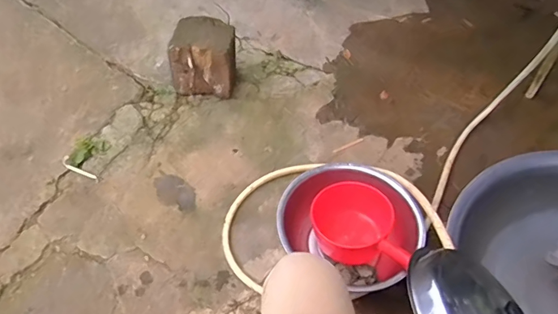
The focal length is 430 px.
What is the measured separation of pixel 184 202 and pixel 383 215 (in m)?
0.548

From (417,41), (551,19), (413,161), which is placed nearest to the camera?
(413,161)

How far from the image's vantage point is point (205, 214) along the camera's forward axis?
1.184m

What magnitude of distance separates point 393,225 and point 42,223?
92.6 centimetres

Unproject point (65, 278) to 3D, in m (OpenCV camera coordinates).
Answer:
(-0.529, 0.301, 1.068)

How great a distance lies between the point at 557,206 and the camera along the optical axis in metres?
1.053

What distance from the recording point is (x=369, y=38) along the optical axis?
5.754 ft

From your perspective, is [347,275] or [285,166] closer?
[347,275]

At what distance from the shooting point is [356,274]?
3.470 feet

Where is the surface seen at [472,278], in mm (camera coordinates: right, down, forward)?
(354, 223, 789)

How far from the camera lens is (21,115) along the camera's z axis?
1.397 m

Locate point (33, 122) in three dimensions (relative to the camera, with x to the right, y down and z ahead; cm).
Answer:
(-79.0, -11.2, 138.2)

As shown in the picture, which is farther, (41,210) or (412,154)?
(412,154)

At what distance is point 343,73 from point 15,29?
49.49 inches

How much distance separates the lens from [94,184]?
1.232 m

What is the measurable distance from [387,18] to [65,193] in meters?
1.441

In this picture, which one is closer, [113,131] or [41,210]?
[41,210]

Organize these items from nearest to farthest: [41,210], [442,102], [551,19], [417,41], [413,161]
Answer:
[41,210], [413,161], [442,102], [417,41], [551,19]

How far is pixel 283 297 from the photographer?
1.640 ft

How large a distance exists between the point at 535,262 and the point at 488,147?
480 mm

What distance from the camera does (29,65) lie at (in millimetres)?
1534

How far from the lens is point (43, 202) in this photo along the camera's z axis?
47.81 inches

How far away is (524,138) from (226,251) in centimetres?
99.5
